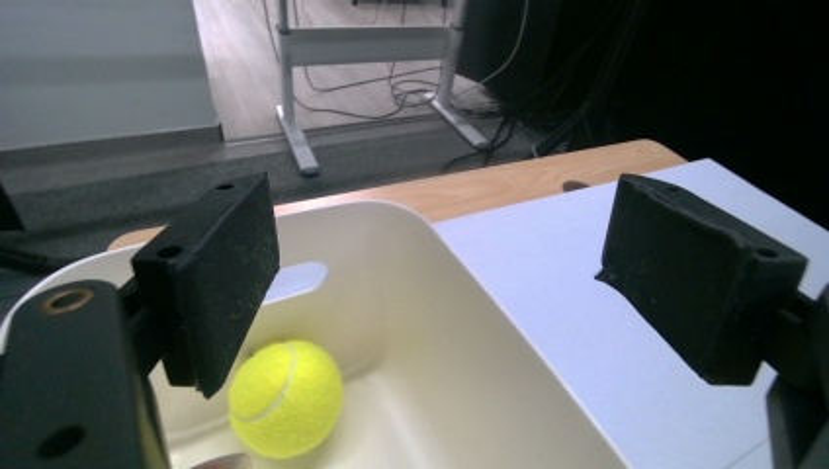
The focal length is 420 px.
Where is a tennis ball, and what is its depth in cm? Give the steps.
Position in the image: (286, 399)
Edges: (227, 400), (343, 400)
Size in the image = 343 - 227 = 116 px
Actual size: about 6.7 cm
Distance = focal length * actual size / size in the image = 420 * 6.7 / 116 = 24.3 cm
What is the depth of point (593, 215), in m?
0.503
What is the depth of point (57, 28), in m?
1.165
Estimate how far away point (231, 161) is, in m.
1.575
